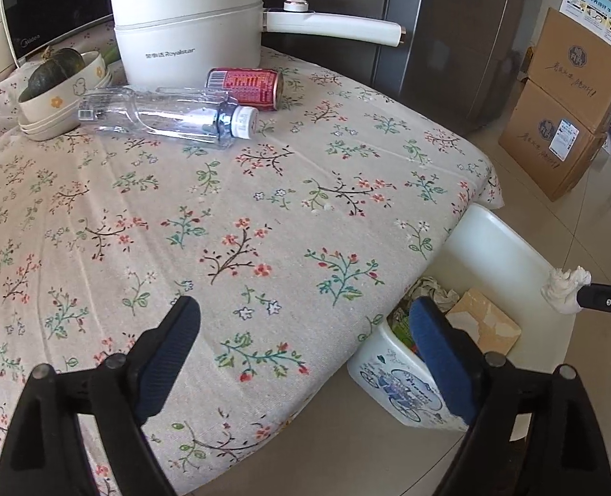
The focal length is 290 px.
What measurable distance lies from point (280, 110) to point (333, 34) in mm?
149

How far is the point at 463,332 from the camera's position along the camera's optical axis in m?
0.08

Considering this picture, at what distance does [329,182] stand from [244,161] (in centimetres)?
8.4

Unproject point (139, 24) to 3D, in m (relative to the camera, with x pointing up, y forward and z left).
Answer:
(0.259, 0.225, 0.199)

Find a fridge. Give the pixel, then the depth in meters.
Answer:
(454, 19), 0.367 meters

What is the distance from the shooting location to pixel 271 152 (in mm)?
273

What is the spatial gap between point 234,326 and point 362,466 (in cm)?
38.3

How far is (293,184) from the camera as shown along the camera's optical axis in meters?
0.25

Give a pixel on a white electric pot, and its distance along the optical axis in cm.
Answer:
(193,33), 25.3 cm

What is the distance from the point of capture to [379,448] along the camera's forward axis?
1.253ft

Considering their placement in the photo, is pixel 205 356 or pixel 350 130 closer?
pixel 205 356

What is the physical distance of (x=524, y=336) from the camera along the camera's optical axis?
32.3cm

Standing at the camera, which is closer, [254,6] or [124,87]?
[124,87]

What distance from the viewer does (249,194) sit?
24.0cm

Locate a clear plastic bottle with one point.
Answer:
[165,114]

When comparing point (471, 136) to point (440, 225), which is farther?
point (471, 136)

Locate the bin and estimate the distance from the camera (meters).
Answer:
(501, 237), 0.310 meters

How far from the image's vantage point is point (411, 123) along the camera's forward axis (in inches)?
12.80

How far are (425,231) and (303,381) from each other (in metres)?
0.15

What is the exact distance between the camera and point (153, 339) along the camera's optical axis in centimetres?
8.0

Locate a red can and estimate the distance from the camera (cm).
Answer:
(245, 88), 28.4 cm

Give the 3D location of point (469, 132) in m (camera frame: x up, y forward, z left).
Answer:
(0.410, 0.888, -0.607)

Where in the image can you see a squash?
[55, 72]
